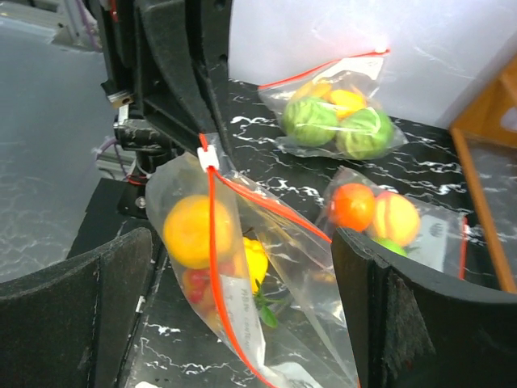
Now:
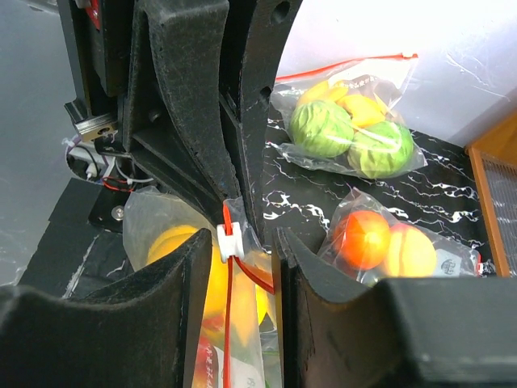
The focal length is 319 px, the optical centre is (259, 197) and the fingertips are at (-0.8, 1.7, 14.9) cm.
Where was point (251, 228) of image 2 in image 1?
[227, 157]
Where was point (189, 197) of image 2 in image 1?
[185, 143]
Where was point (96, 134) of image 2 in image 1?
[121, 103]
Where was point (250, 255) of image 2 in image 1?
[229, 176]
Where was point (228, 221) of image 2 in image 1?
[205, 143]
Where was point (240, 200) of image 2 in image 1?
[216, 135]
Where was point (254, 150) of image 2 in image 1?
[221, 98]
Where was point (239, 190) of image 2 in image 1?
[215, 128]
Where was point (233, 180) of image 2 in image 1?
[209, 120]
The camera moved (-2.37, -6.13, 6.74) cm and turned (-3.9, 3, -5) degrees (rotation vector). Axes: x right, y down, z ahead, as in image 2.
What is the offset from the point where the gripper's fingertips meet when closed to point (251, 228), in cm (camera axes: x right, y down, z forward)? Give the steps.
Match in image 1: (227, 157)
Lens distortion: small
With the camera's turn undone = (227, 157) rotated by (3.9, -3, 5) degrees = (214, 131)
Parallax in y = 131 - 228 = -97 px
Pixels from centre = 131 - 197 = -66 px
Depth = (focal length · move down - pixels from centre · move ahead) / parallax = (319 · (-6.13) - (-66) · 6.74) / (-97) = (-1955.47 - (-444.84)) / (-97) = -1510.63 / (-97) = 15.6 cm
Right of the camera = (x - centre x) · depth / focal length = (251 - 259) · 15.6 / 319 = -0.4 cm
Down from the camera = (y - centre y) · depth / focal length = (228 - 197) · 15.6 / 319 = 1.5 cm
Offset = (right, down, depth) - fingertips = (-0.4, 1.5, 15.6) - (-0.8, 1.7, 14.9) = (0.4, -0.2, 0.7) cm
Is that point where the fingertips would close? maybe
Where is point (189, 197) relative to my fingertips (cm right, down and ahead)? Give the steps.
Match in image 1: (185, 143)
Lens distortion: small
With the camera's turn undone = (185, 143) rotated by (3.9, -3, 5) degrees = (172, 112)
Parallax in y = 112 - 197 = -85 px
Pixels from centre = 112 - 197 = -85 px
Depth = (focal length · move down - pixels from centre · move ahead) / parallax = (319 · (-6.13) - (-85) · 6.74) / (-85) = (-1955.47 - (-572.9)) / (-85) = -1382.57 / (-85) = 16.3 cm
Right of the camera = (x - centre x) · depth / focal length = (189 - 259) · 16.3 / 319 = -3.6 cm
Down from the camera = (y - centre y) · depth / focal length = (197 - 197) · 16.3 / 319 = 0.0 cm
Offset = (right, down, depth) - fingertips = (-3.6, 0.0, 16.3) - (-0.8, 1.7, 14.9) = (-2.8, -1.7, 1.4) cm
Is that point where the fingertips would close? no
